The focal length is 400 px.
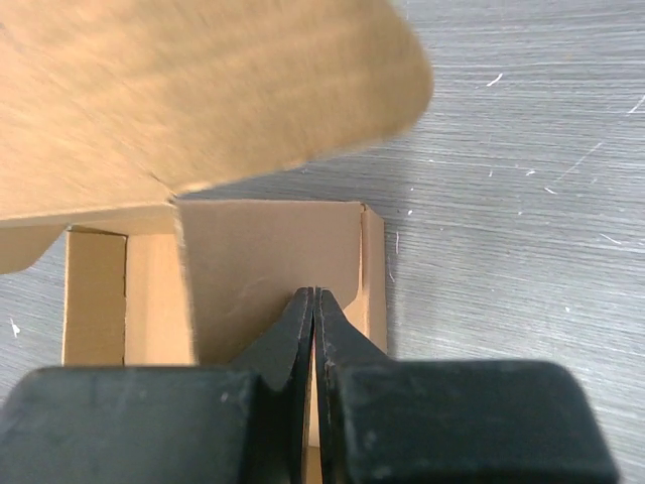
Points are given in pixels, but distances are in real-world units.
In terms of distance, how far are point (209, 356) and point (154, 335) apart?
298 millimetres

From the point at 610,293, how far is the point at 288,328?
9.86 inches

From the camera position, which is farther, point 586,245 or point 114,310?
point 114,310

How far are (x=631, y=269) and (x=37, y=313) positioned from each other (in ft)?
1.766

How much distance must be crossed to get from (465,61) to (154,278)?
0.320m

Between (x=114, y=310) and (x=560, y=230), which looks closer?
(x=560, y=230)

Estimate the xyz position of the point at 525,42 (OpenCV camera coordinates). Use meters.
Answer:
(0.148, -0.145, 0.278)

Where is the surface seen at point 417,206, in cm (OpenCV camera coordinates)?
(7.6, -3.0, 29.8)

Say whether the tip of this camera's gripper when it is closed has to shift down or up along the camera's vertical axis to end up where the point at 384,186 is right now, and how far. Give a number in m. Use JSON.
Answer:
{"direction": "up", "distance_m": 0.065}

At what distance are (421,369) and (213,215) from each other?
0.078 meters

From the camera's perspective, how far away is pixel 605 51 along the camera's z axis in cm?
26.2

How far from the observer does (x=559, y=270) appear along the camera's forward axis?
10.43 inches

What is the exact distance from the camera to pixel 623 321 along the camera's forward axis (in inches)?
9.92

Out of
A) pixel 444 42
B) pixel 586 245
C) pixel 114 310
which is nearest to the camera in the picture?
pixel 586 245

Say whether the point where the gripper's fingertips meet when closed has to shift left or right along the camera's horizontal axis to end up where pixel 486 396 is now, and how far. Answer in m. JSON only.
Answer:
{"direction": "right", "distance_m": 0.016}

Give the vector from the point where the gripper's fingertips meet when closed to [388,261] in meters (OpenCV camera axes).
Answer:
(0.057, -0.006, 0.154)

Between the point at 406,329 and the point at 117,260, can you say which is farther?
the point at 117,260

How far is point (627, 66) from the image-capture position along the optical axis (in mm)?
258

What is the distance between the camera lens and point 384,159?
1.012 feet

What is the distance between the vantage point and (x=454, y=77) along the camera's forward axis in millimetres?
294

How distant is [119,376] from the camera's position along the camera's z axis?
0.034 m

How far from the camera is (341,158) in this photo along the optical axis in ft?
1.049

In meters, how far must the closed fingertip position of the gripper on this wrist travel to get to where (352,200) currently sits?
0.177

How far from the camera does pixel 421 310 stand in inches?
11.57

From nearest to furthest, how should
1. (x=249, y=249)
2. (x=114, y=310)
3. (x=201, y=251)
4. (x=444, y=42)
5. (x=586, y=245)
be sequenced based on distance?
(x=201, y=251)
(x=249, y=249)
(x=586, y=245)
(x=444, y=42)
(x=114, y=310)

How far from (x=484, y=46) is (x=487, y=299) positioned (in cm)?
18.4

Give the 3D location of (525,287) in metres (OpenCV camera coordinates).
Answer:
(0.144, 0.028, 0.271)
